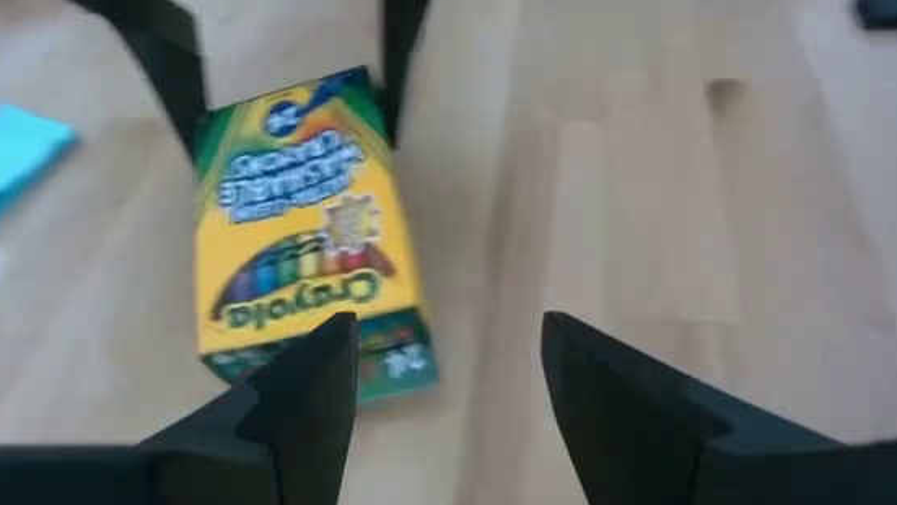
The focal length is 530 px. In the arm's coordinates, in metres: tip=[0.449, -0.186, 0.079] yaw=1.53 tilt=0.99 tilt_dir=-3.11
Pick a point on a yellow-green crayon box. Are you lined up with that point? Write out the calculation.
Yellow-green crayon box: pixel (305, 256)
Going straight down, the gripper lands at: (464, 448)
Offset right in the picture ≈ -0.043 m
Offset up in the picture ≈ 0.041 m
Picture right, in the arm's axes = (cos(yaw), sin(yaw)) = (cos(1.53), sin(1.53)) = (0.041, 0.999)
Picture up, in the arm's axes = (-sin(yaw), cos(yaw)) = (-0.999, 0.041)
Move = offset right · picture right + offset up · picture up = -0.043 · (0.041, 0.999) + 0.041 · (-0.999, 0.041) = (-0.043, -0.041) m
New position = tip + move = (0.449, -0.186) + (-0.043, -0.041) = (0.406, -0.227) m
Length of the move = √((-0.043)² + (-0.041)²) = 0.059 m
Lined up (within 0.02 m)? 0.059 ≥ 0.02, so no
